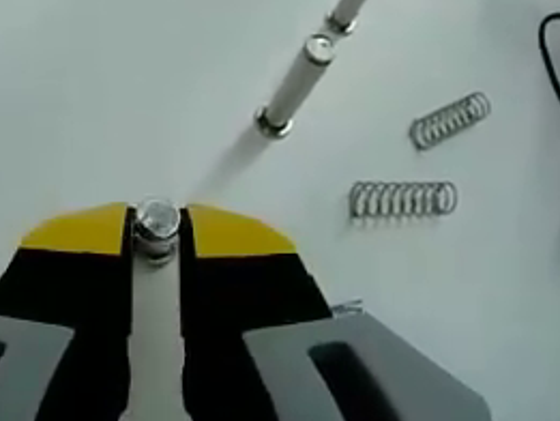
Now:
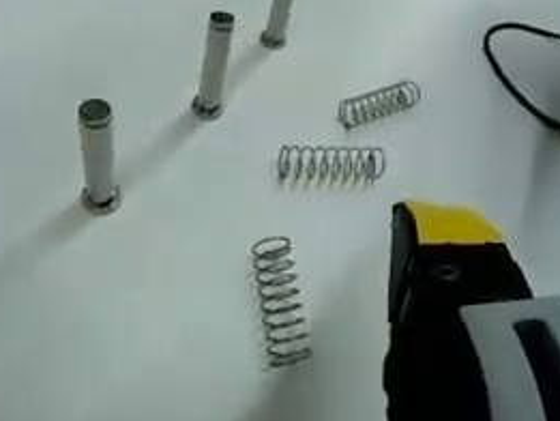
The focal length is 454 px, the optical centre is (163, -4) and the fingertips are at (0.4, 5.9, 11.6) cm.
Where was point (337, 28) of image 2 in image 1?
[397, 5]
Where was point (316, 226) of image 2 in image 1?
[386, 275]
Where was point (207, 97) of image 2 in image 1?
[276, 114]
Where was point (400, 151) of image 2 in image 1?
[466, 180]
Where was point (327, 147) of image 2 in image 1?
[400, 182]
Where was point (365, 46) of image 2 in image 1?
[426, 30]
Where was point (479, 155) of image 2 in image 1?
[530, 177]
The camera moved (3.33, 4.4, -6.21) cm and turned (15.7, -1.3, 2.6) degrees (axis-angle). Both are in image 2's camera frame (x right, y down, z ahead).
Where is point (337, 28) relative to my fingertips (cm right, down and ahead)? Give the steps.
Same point in image 1: (397, 5)
Lens distortion: large, but it has little effect on this depth
Corrected for the turn = (397, 5) rotated by (-15.7, 1.3, -2.6) degrees = (423, 123)
Shift in y = 123 - 28 = 95 px
Pixels from centre = 123 - (-4) = 127 px
Depth = (focal length * move down - pixels from centre * move ahead) / shift = (454 * 4.4 - 127 * (-6.21)) / 95 = (1997.6 - (-788.67)) / 95 = 2786.27 / 95 = 29.3 cm
Right of the camera: about 11.9 cm
Down from the camera: about 2.2 cm
From the fingertips = (right, down, depth) - fingertips = (11.9, 2.2, 29.3) - (0.4, 5.9, 11.6) = (11.5, -3.7, 17.7) cm
Would the fingertips close on that exact spot? no
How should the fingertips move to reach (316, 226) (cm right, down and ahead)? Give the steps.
Same point in image 1: (386, 275)
Lens distortion: too large to triangulate
Estimated depth: about 17.1 cm
Right of the camera: about 6.6 cm
Down from the camera: about 10.0 cm
From the fingertips = (right, down, depth) - fingertips = (6.6, 10.0, 17.1) - (0.4, 5.9, 11.6) = (6.2, 4.1, 5.5) cm
Would the fingertips close on that exact spot? no
